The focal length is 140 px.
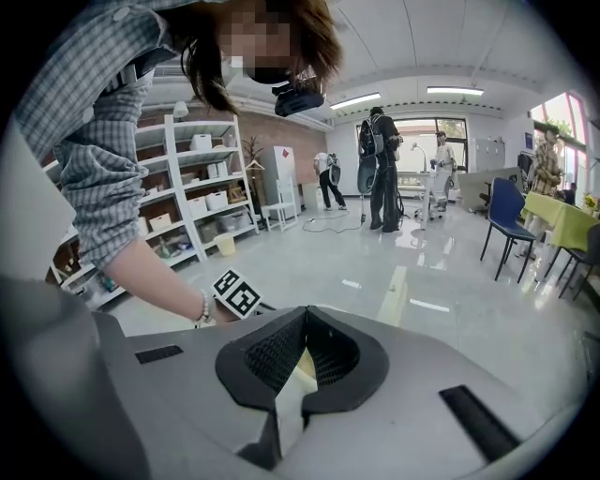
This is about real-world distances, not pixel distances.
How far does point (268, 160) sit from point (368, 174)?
199.2 centimetres

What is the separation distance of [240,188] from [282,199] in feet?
3.020

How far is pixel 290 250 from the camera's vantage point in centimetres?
170.4

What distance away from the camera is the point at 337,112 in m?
3.501

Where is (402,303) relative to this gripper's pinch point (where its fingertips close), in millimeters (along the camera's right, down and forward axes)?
(636, 364, 683)

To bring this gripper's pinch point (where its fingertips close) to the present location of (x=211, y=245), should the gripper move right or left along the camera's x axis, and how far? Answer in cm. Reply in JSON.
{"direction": "left", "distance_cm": 134.1}

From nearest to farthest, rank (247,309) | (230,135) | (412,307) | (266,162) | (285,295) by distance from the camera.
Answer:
(247,309) < (412,307) < (285,295) < (230,135) < (266,162)

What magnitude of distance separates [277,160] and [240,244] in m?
1.705

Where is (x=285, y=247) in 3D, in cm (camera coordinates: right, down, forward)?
(-28.0, 8.9, 181.3)

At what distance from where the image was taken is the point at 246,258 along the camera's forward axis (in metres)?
1.656

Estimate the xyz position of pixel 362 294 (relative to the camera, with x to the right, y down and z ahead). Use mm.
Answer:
(390, 388, 935)

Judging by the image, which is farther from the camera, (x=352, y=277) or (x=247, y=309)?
(x=352, y=277)

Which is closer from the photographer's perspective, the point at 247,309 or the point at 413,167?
the point at 247,309

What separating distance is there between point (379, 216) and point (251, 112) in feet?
10.730

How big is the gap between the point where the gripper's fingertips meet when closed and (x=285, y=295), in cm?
100.9

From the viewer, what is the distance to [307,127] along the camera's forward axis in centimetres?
365.7

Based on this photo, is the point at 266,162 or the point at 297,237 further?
the point at 266,162

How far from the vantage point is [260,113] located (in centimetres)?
246.5

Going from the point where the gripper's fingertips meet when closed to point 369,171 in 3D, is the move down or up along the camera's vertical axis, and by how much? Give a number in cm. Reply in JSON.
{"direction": "up", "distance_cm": 87.9}

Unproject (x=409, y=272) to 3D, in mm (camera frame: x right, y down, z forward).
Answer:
(865, 274, 1042)

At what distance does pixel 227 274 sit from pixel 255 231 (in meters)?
2.259

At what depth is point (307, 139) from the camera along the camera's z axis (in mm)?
3754

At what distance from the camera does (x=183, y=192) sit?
137.2 cm

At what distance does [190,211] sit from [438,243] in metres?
3.090

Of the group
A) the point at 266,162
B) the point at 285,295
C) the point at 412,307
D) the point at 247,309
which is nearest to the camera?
the point at 247,309

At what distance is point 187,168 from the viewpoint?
1727 mm

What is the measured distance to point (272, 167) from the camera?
2.588 meters
